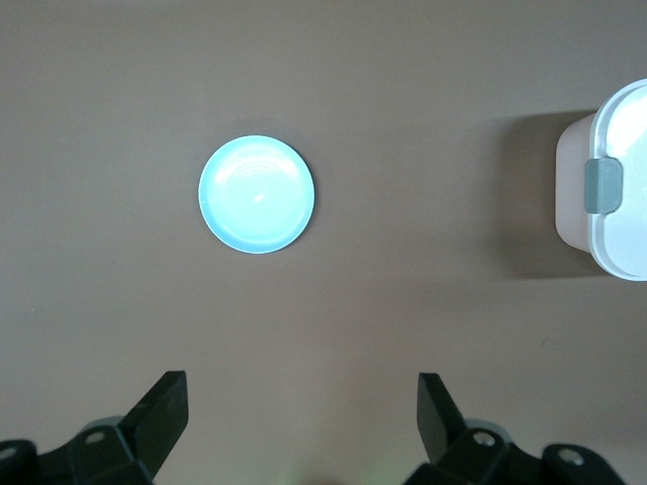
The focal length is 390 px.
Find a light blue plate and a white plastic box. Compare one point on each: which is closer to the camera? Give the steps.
Light blue plate: at (257, 187), depth ~ 62.7 cm
White plastic box: at (601, 174), depth ~ 45.3 cm
Depths: 45.3 < 62.7
Answer: white plastic box
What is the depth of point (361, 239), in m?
0.637
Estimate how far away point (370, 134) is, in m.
0.613
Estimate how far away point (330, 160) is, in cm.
62.2
